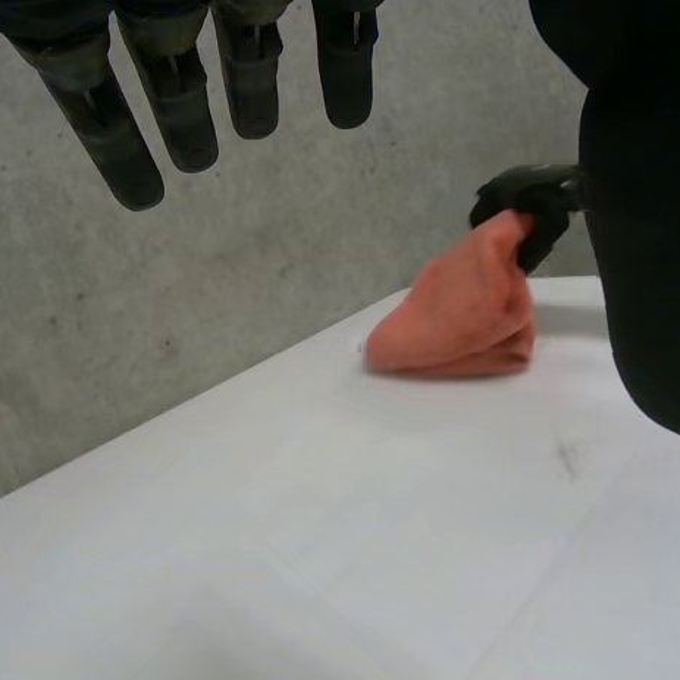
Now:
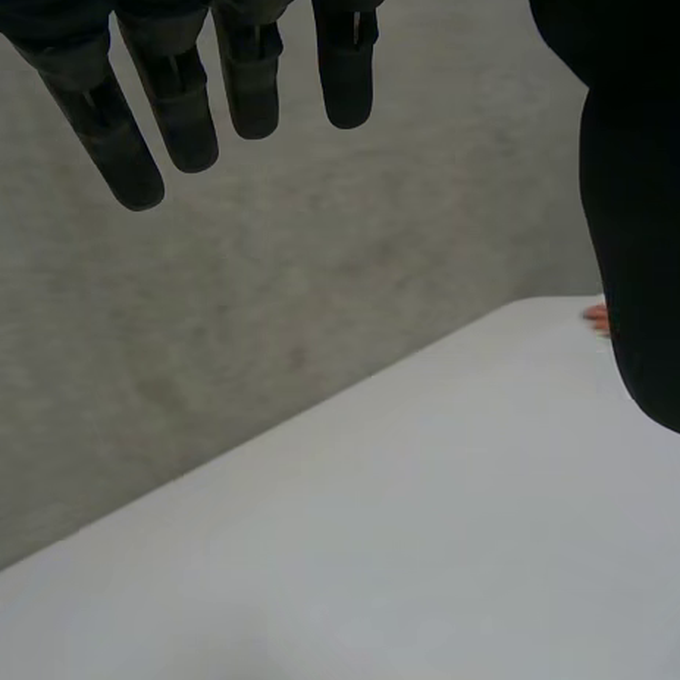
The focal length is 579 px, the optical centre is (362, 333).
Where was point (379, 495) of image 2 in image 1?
[237, 490]
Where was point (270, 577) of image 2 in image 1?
[108, 584]
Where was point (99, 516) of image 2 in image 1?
out of view
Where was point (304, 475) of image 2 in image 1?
[165, 472]
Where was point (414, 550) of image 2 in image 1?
[262, 545]
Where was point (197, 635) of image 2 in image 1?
[15, 654]
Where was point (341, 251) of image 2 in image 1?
[217, 238]
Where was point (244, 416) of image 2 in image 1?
[109, 412]
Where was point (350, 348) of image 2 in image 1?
[228, 339]
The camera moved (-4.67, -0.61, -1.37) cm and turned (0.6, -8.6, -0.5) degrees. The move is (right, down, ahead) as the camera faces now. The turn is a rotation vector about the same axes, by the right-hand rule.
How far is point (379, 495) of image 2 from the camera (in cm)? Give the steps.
Match in image 1: (237, 490)
Lens distortion: small
Corrected for the turn = (237, 490) rotated by (-0.6, 8.6, 0.5) degrees = (324, 492)
Disparity in x = 324 − 379 = -55 px
Pixels from centre = 324 − 362 = -38 px
Depth = (focal length × move right − pixels from centre × move ahead) / disparity = (579 × (-4.67) − (-38) × (-1.37)) / (-55) = (-2703.93 − 52.06) / (-55) = -2755.99 / (-55) = 50.1 cm
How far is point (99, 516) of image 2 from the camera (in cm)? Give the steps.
Match in image 1: out of view, so can't triangulate
Estimated depth ≈ 63.1 cm
